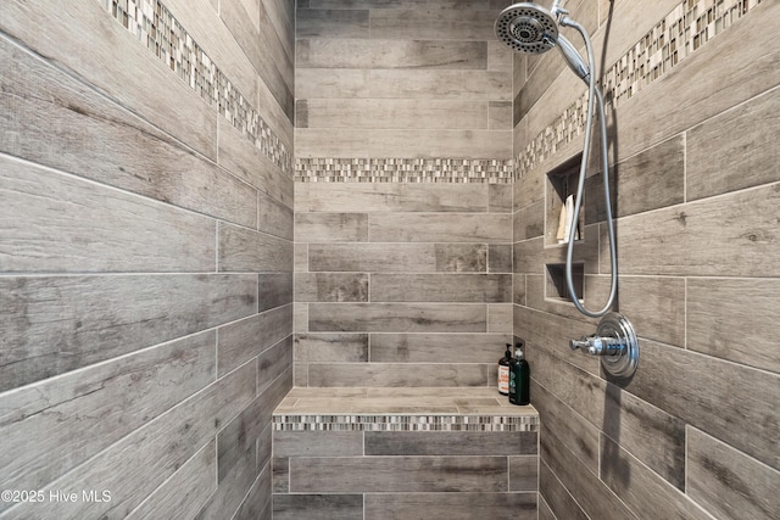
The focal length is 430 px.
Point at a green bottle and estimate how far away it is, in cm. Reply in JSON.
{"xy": [519, 378], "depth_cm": 184.1}
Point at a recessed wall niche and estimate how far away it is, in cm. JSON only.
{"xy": [561, 227], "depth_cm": 152.6}
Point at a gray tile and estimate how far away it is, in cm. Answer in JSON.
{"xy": [397, 474], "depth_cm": 173.2}
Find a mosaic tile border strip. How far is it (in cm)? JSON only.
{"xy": [405, 421], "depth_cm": 172.5}
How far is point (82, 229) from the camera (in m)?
0.83
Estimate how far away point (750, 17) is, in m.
0.89
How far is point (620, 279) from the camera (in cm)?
122.3
